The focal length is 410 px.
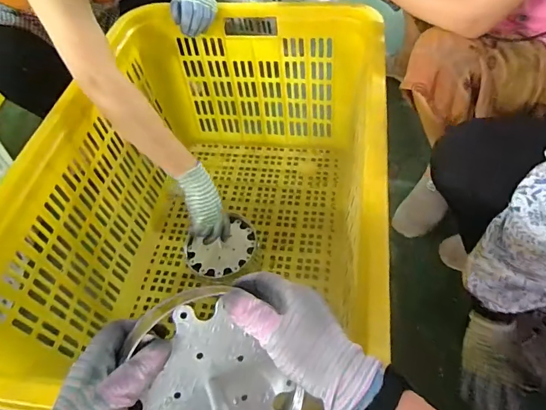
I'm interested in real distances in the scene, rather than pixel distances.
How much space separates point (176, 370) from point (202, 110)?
905mm

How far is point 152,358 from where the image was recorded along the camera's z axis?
33.2 centimetres

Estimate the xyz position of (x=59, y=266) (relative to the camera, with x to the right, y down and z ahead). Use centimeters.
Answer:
(-39.4, 10.9, 78.6)

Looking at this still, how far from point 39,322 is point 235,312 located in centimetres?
54.6

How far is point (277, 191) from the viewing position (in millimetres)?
1104

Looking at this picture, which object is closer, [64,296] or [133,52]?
[64,296]

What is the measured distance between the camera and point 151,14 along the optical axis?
0.95 metres

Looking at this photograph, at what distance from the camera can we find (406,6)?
2.318ft

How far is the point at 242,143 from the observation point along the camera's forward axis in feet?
3.99

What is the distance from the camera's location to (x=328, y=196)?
3.515 ft

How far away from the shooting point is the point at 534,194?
0.55 m

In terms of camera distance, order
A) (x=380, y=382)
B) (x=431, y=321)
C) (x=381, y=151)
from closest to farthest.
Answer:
(x=380, y=382) < (x=381, y=151) < (x=431, y=321)

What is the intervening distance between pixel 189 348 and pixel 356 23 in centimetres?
77.9

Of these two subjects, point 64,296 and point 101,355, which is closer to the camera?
point 101,355

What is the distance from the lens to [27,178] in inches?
27.05

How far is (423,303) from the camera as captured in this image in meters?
0.92

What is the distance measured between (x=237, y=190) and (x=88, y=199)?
39.0cm

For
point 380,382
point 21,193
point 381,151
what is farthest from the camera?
point 21,193

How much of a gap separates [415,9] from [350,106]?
37.8cm

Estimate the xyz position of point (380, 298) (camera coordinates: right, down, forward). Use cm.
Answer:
(12.2, 10.5, 48.1)

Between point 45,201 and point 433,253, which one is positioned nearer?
point 45,201

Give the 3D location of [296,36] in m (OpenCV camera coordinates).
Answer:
(0.056, -0.392, 0.926)

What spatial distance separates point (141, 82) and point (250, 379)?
79.2 centimetres
